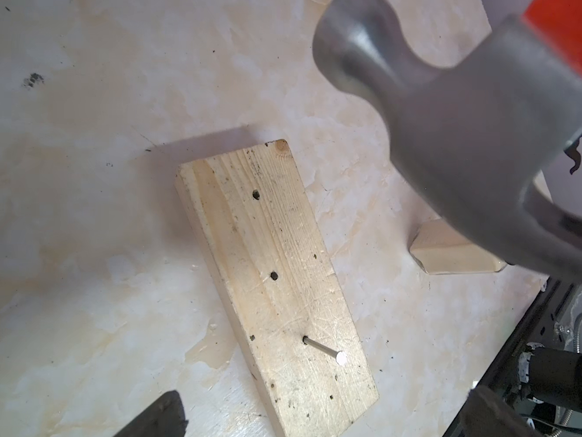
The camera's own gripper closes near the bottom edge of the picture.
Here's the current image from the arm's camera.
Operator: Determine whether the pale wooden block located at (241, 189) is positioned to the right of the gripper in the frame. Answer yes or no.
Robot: no
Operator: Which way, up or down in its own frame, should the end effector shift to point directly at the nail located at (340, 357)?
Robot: down
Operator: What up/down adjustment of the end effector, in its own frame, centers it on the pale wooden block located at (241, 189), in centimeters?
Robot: up 3.0
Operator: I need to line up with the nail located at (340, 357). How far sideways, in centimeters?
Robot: right 1.3
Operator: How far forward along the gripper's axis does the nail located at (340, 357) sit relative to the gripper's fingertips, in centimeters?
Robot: 8.8
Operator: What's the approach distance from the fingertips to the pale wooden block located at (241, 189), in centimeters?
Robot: 12.6
